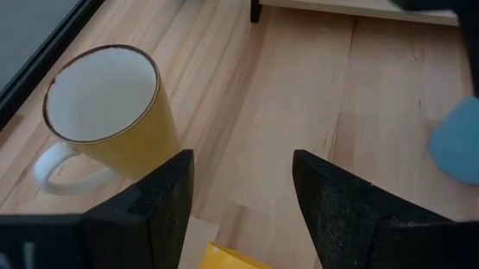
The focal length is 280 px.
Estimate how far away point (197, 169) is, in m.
0.30
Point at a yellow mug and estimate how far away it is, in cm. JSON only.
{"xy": [106, 112], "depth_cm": 21.2}
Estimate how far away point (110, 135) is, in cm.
19.8
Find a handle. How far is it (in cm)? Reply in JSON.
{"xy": [60, 152], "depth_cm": 21.3}
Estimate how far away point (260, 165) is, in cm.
30.1
